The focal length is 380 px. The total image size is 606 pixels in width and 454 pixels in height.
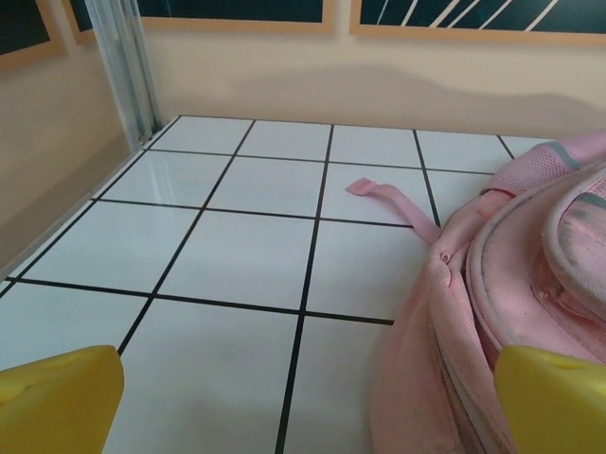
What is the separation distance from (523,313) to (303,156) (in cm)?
28.7

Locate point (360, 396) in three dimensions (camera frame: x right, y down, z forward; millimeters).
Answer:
(30, 87, 192)

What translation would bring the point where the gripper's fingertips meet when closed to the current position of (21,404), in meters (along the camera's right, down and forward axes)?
(-0.050, -0.004, -0.030)

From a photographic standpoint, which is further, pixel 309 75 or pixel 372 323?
pixel 309 75

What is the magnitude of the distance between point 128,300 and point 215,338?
0.068m

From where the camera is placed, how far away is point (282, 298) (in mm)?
245

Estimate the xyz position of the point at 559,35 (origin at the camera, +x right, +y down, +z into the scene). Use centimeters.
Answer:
(26.9, -20.3, 38.7)

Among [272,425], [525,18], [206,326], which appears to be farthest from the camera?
[525,18]

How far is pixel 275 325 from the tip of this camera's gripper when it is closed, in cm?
13.7

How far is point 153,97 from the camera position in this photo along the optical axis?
48.7 centimetres

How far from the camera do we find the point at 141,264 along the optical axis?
26.8 centimetres

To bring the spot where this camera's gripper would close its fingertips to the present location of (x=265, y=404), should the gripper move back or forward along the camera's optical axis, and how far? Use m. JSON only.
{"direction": "forward", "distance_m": 0.095}

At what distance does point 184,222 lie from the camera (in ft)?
1.007

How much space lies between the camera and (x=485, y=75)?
418 millimetres

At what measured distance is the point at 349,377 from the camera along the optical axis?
0.659 feet

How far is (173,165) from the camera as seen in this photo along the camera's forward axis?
382 mm

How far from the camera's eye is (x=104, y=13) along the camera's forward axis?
0.408 metres

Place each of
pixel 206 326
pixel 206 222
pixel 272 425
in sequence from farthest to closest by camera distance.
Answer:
1. pixel 206 222
2. pixel 206 326
3. pixel 272 425

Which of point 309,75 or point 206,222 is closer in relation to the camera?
point 206,222

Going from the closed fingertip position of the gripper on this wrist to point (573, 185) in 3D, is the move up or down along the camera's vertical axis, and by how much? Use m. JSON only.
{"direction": "up", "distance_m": 0.055}

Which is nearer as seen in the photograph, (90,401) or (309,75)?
(90,401)

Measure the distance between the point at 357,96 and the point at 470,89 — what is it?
12.9 centimetres

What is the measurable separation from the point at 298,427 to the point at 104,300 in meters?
0.149

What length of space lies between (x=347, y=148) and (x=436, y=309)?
0.927 feet

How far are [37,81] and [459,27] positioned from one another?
1.393ft

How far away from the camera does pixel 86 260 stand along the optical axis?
271mm

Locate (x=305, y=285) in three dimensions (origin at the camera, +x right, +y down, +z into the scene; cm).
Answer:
(0.3, 3.8, 25.4)
